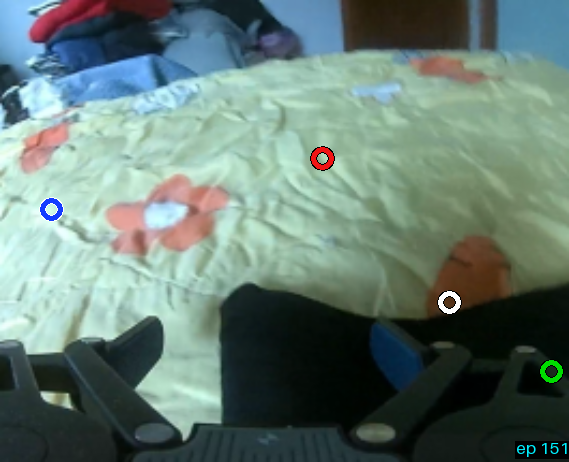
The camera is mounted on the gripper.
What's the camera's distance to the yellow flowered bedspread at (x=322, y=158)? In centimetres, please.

27.9 centimetres

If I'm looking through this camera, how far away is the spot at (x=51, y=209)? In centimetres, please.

27.8 centimetres

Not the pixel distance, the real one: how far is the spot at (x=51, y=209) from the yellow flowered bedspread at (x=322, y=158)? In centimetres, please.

23.1 centimetres

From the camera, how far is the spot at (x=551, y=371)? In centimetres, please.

7.4 centimetres

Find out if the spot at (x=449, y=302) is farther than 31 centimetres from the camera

no

